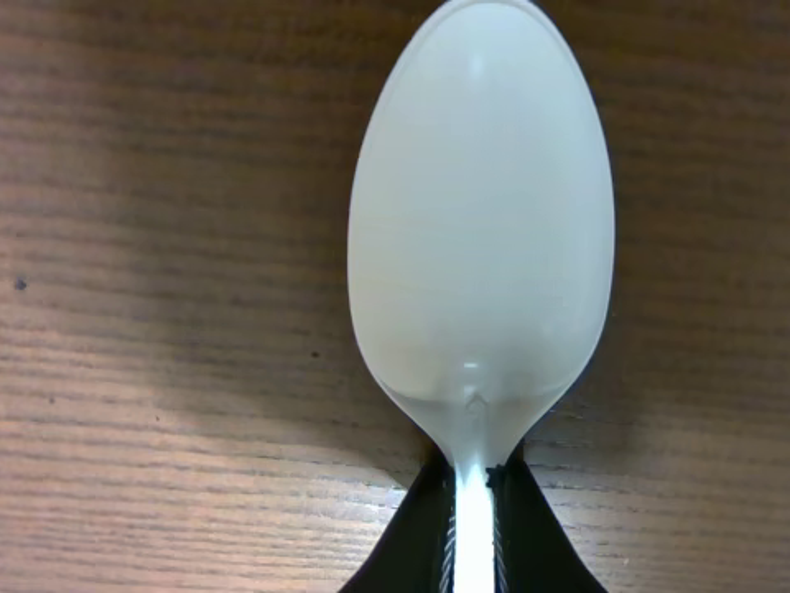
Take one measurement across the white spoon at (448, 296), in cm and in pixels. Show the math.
Actual size ≈ 3.7 cm
Edge pixels: (349, 296), (608, 296)
Size in pixels = 608 - 349 = 259 px
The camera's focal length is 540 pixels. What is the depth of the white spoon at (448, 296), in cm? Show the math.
Depth = focal length × actual size / size in pixels = 540 × 3.7 / 259 = 7.7 cm
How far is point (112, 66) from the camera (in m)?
0.068
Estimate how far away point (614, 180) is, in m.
0.074
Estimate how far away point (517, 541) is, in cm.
6.4
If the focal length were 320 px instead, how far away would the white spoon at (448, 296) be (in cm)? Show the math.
Depth = focal length × actual size / size in pixels = 320 × 3.7 / 259 = 4.6 cm
